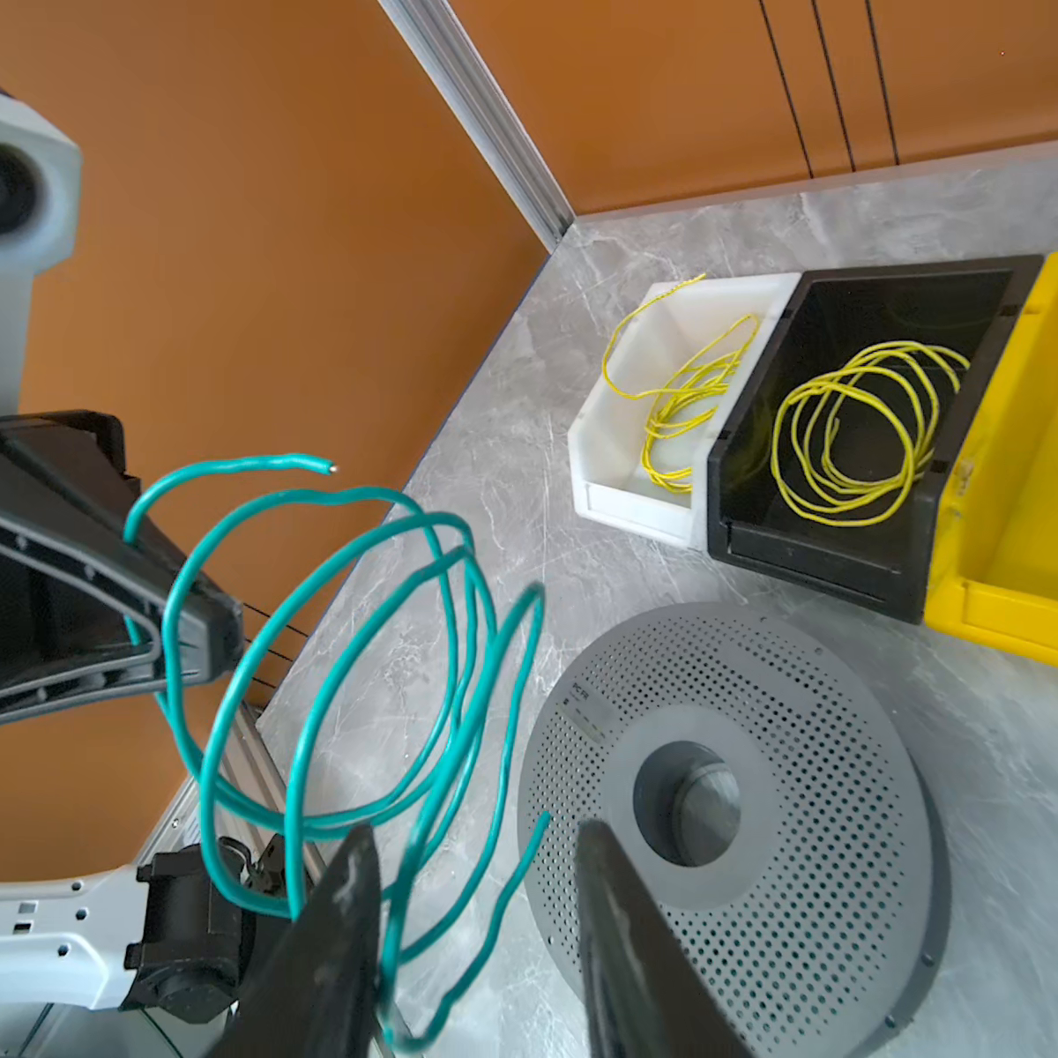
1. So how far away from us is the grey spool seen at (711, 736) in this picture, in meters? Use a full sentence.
The grey spool seen at (711, 736) is at a depth of 0.303 m.
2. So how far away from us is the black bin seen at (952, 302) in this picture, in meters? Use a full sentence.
The black bin seen at (952, 302) is at a depth of 0.339 m.
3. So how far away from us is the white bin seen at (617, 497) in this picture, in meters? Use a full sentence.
The white bin seen at (617, 497) is at a depth of 0.450 m.
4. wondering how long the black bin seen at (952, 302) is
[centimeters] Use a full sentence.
Taking its longest dimension, the black bin seen at (952, 302) measures about 18.3 cm.
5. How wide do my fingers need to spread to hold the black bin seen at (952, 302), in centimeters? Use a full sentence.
To grasp the black bin seen at (952, 302), the gripper must open about 11.8 cm.
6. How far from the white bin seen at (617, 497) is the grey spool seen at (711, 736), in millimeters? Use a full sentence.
The distance of the grey spool seen at (711, 736) from the white bin seen at (617, 497) is about 189 mm.
